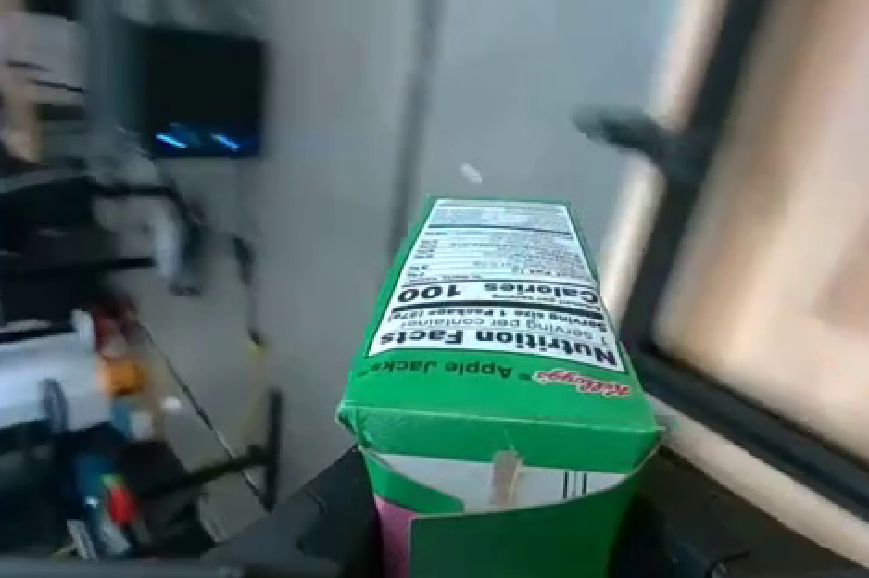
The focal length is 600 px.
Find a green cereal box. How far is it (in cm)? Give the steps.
Pixel: (497, 417)
Endpoints: (351, 432), (660, 432)
Span in pixels = 660 − 351 = 309 px
Actual span ≈ 3.3 cm
Distance = focal length × actual span ÷ span in pixels = 600 × 3.3 ÷ 309 = 6.4 cm
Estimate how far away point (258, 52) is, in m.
2.244
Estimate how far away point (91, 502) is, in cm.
236.0
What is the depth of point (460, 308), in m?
0.085
